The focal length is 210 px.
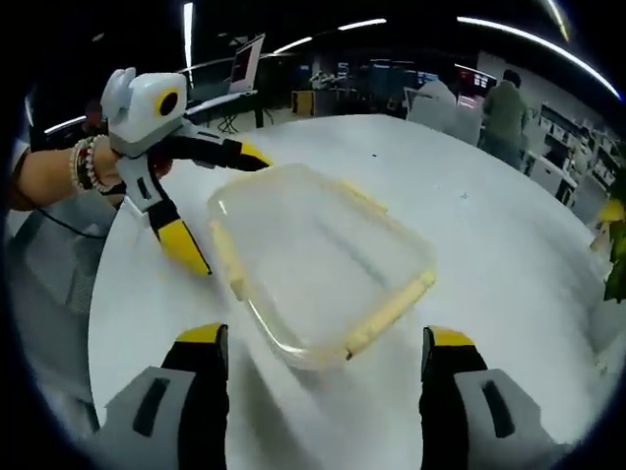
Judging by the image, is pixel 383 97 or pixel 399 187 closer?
pixel 399 187

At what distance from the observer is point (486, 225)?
23.9cm

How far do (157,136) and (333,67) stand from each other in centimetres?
592.3

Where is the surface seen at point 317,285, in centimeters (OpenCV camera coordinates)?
(0.4, 4.5, 18.5)

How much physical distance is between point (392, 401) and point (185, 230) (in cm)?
19.6

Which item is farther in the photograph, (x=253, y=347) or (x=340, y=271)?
(x=340, y=271)

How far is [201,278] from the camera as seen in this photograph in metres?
0.193

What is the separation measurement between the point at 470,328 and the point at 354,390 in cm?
11.7

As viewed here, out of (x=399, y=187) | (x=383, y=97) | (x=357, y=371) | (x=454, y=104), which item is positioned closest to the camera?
(x=357, y=371)

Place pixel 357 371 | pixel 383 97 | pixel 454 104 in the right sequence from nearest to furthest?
pixel 357 371 → pixel 454 104 → pixel 383 97

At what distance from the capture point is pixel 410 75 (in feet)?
11.252

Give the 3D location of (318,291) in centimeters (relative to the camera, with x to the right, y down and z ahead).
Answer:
(0.5, 5.0, 18.0)

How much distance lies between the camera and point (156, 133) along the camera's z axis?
0.436ft

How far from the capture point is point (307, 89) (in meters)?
4.588

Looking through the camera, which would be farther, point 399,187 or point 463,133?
point 463,133

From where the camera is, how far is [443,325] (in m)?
0.141

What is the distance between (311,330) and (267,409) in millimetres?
73

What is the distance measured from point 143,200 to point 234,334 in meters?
0.136

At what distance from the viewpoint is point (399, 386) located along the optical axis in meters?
0.110

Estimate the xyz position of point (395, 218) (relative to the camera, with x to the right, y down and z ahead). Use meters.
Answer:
(0.106, -0.022, 0.254)

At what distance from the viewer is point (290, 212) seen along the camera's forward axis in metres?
0.271

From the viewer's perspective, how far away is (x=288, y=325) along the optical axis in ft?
0.512

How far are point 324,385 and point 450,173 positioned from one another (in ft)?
1.505
